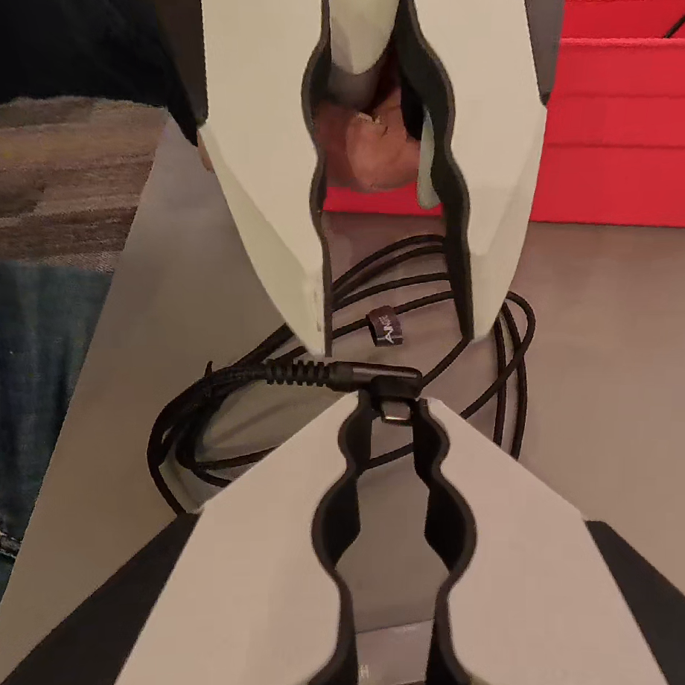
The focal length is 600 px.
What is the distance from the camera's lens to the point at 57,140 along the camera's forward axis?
2.173 m

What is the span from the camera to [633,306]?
1.055 feet

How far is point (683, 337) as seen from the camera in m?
0.300

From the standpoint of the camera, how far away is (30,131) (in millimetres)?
2230

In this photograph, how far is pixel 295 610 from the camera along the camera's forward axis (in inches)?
2.89

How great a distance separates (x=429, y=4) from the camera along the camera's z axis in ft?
0.510

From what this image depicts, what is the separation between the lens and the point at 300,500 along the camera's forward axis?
0.313 feet

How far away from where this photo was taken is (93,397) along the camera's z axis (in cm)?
32.4

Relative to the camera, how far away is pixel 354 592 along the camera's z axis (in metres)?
0.227
